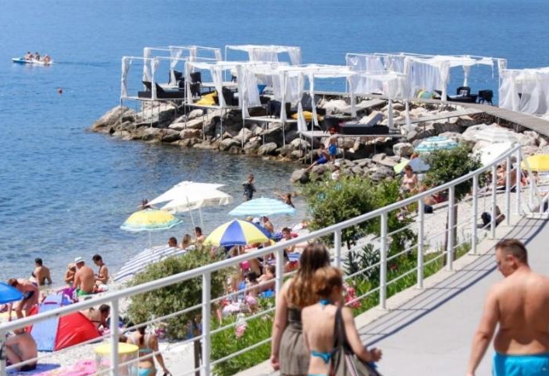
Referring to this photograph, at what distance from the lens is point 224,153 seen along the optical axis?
45.3 metres

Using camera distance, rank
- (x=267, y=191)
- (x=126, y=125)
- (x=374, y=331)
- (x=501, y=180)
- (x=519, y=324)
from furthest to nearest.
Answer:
(x=126, y=125) > (x=267, y=191) > (x=501, y=180) > (x=374, y=331) > (x=519, y=324)

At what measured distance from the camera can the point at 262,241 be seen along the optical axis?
19.2 metres

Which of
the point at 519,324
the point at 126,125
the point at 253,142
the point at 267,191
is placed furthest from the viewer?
the point at 126,125

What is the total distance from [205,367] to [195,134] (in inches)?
1633

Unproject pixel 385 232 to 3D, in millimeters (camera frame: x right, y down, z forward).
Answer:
(880, 356, 8867)

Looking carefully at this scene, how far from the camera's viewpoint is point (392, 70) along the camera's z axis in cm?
4811

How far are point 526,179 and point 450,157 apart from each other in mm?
7666

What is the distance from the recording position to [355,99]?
47.0 m

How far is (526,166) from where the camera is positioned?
70.6 feet

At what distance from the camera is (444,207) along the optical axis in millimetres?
20250

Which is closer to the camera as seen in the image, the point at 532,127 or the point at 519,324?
the point at 519,324

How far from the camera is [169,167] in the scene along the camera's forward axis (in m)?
43.9

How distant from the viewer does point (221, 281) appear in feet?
41.8

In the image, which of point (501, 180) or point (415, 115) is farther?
point (415, 115)

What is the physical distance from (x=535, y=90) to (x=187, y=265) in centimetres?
3289

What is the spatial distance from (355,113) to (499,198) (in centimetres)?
2414

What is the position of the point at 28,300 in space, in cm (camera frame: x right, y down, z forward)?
(-419, 191, 1910)

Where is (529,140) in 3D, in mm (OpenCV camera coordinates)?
(8623, -1601, 37985)

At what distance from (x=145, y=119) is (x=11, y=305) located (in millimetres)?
32871

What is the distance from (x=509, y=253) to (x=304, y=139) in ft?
124

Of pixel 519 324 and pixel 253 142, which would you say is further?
pixel 253 142

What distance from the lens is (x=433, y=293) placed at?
956cm
